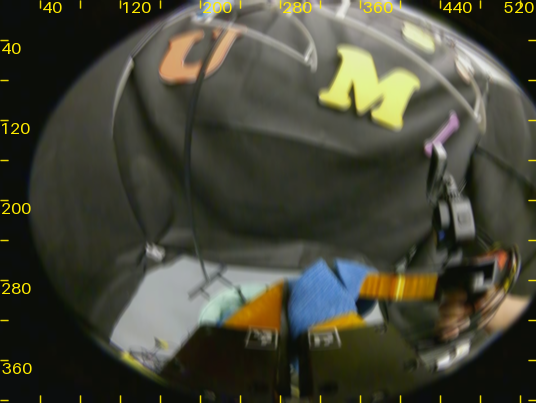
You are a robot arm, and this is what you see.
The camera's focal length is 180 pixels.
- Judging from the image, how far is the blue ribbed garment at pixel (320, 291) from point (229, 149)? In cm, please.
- 55 centimeters or so.
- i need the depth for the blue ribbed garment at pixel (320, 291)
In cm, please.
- Estimated at 9 centimeters.
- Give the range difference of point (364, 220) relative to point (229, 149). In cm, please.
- 20 centimeters farther.
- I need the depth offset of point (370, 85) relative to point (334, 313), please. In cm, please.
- I'd say 30 centimeters.
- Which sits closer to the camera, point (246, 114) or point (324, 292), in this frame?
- I'd say point (324, 292).
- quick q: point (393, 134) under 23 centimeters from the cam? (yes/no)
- No
